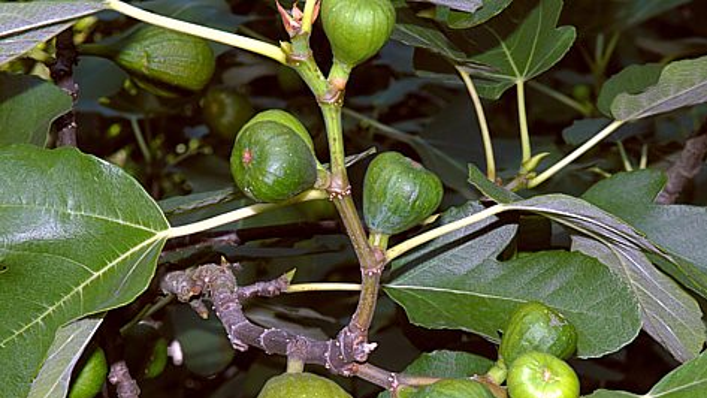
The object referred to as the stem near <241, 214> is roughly 7 centimeters long.
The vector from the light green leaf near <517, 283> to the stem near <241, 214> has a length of 15 centimeters.
